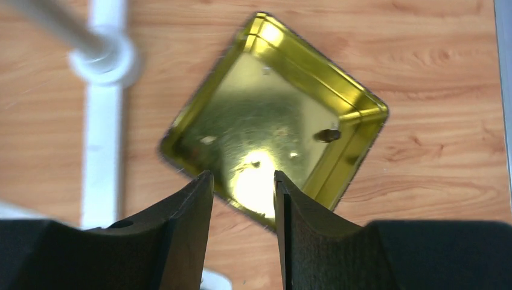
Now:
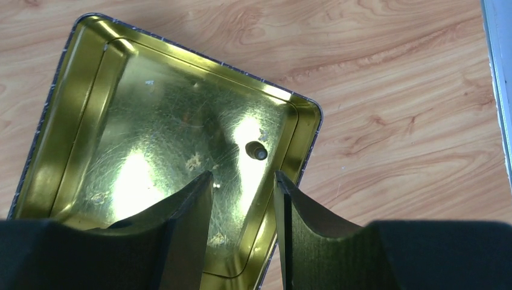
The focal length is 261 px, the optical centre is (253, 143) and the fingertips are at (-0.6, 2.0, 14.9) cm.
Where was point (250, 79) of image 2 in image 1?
[343, 79]
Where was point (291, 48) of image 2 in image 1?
[363, 72]
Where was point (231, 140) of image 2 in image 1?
[310, 124]
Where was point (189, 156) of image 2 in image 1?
[279, 127]
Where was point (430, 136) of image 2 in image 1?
[453, 164]
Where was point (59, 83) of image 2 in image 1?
[225, 55]
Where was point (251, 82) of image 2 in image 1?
[338, 84]
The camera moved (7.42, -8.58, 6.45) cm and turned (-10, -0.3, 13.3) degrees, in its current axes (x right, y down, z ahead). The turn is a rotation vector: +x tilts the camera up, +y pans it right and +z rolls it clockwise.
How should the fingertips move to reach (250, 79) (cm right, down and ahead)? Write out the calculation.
In image 1: (343, 79)
Lens distortion: small
With the camera's turn undone = (343, 79) rotated by (10, 0.3, -13.3) degrees = (327, 7)
Parallax in x = 327 - 250 = 77 px
Pixels from centre = 327 - 253 = 74 px
Depth = (focal length * move right - pixels from centre * move ahead) / parallax = (261 * 7.42 - 74 * 6.45) / 77 = (1936.62 - 477.3) / 77 = 1459.32 / 77 = 19.0 cm
Right of the camera = (x - centre x) * depth / focal length = (250 - 253) * 19.0 / 261 = -0.2 cm
Down from the camera = (y - centre y) * depth / focal length = (79 - 143) * 19.0 / 261 = -4.7 cm
Offset = (right, down, depth) - fingertips = (-0.2, -4.7, 19.0) - (-0.6, 2.0, 14.9) = (0.4, -6.7, 4.1) cm
Would the fingertips close on that exact spot? no
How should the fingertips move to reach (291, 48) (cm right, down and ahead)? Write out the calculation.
In image 1: (363, 72)
Lens distortion: small
With the camera's turn undone = (363, 72) rotated by (10, 0.3, -13.3) degrees = (347, -6)
Parallax in x = 347 - 291 = 56 px
Pixels from centre = 347 - 253 = 94 px
Depth = (focal length * move right - pixels from centre * move ahead) / parallax = (261 * 7.42 - 94 * 6.45) / 56 = (1936.62 - 606.3) / 56 = 1330.32 / 56 = 23.8 cm
Right of the camera = (x - centre x) * depth / focal length = (291 - 253) * 23.8 / 261 = 3.5 cm
Down from the camera = (y - centre y) * depth / focal length = (48 - 143) * 23.8 / 261 = -8.7 cm
Offset = (right, down, depth) - fingertips = (3.5, -8.7, 23.8) - (-0.6, 2.0, 14.9) = (4.1, -10.7, 8.9) cm
Would the fingertips close on that exact spot? no
